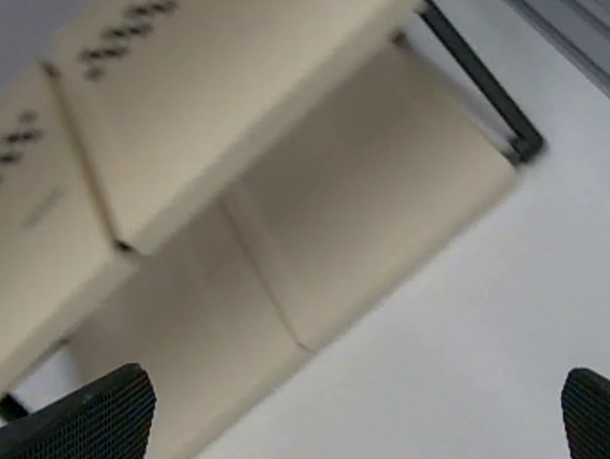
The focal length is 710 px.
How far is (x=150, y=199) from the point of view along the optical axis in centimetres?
44.4

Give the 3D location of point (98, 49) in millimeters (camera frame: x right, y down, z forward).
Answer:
(-152, -131, 553)

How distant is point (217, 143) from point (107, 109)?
0.122 m

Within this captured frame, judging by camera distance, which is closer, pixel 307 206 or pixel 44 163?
pixel 44 163

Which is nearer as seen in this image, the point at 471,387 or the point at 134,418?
the point at 134,418

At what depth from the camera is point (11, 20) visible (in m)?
0.693

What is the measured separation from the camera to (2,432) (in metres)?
0.109

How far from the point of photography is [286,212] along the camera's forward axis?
665mm

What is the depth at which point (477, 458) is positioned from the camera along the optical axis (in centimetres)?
49.6

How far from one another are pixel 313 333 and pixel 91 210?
211 millimetres

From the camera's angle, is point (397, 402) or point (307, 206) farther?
point (307, 206)

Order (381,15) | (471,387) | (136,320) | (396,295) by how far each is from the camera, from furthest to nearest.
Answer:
(136,320) → (396,295) → (471,387) → (381,15)

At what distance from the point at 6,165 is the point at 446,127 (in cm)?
35.1

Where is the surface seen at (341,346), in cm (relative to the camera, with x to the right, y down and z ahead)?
(3.2, 10.1, 60.1)

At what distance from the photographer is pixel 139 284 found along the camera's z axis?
0.734 meters

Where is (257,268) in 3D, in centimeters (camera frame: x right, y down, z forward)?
(-4.3, 3.7, 65.6)

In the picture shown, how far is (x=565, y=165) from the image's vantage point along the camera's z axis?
1.832 ft

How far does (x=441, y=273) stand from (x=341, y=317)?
0.090 metres

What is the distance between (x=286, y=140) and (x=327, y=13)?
281 mm

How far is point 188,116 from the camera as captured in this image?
459mm

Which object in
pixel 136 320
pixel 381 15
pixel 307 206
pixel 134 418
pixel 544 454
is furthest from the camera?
pixel 136 320

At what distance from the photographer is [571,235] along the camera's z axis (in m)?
0.530

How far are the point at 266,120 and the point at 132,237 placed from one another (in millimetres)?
108
